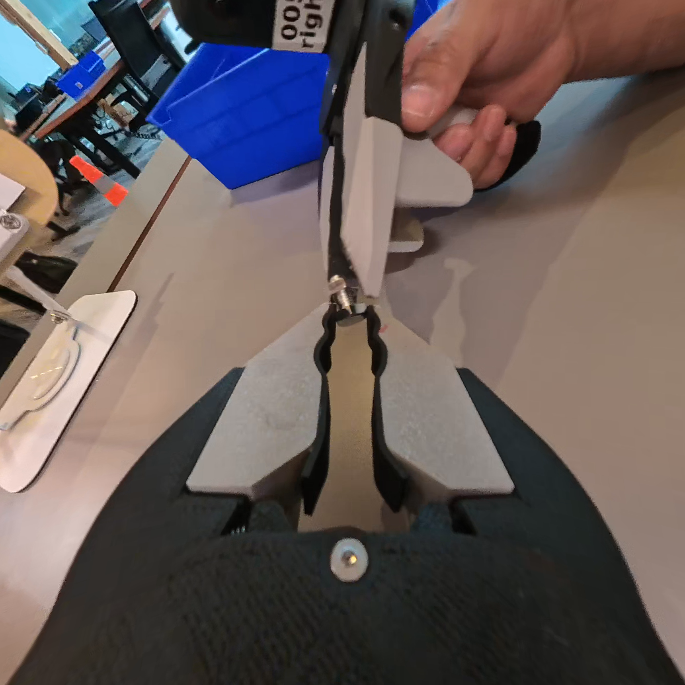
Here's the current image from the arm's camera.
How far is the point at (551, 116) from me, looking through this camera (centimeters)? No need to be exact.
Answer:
22
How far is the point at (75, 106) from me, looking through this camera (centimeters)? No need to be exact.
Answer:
211
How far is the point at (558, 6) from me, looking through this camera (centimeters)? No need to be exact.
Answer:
15
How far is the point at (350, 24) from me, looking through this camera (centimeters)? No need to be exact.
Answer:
14
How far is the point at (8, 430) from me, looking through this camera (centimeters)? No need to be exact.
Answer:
38
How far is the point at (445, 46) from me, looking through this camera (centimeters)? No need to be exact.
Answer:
13
